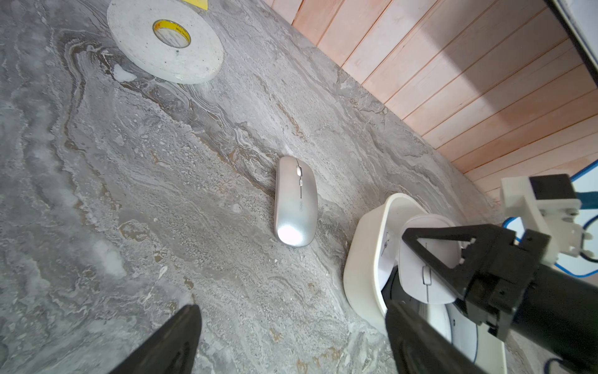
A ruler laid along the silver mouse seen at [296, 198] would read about 10.5 cm.
